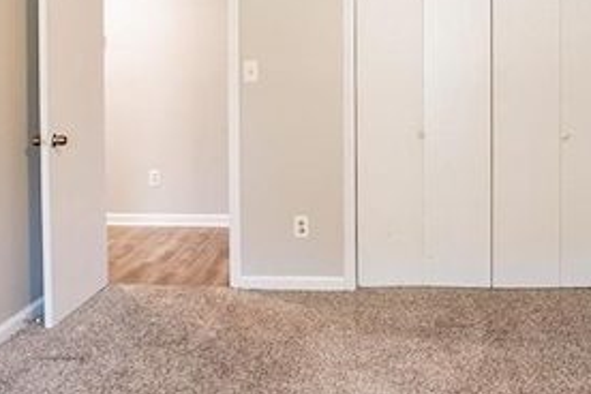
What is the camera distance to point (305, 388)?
2164 mm

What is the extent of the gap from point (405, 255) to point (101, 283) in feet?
5.27

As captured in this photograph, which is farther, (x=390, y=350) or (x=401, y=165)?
(x=401, y=165)

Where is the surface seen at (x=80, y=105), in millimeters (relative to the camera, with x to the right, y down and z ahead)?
(-998, -475, 2913)

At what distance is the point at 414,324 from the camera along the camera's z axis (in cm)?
257

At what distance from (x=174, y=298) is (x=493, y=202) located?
1.71 m

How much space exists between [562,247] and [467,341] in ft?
2.72

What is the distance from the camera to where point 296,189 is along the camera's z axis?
3002mm

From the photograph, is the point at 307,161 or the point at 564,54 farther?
the point at 307,161

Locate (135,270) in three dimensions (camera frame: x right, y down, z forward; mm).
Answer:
(-871, 389, 3638)

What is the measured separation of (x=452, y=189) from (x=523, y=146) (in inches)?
17.4

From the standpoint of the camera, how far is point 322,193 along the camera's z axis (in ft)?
9.75

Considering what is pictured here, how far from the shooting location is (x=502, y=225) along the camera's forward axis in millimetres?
2799

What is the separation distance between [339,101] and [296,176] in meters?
0.46

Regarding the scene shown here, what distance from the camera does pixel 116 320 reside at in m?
2.91

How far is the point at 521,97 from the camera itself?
2616 mm

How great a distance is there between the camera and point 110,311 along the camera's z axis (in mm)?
3007

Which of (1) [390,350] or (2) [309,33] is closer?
(1) [390,350]

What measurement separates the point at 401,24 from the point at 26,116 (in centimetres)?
182

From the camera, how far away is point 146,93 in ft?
14.8

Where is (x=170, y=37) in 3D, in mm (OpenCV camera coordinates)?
(-914, -1252, 4339)
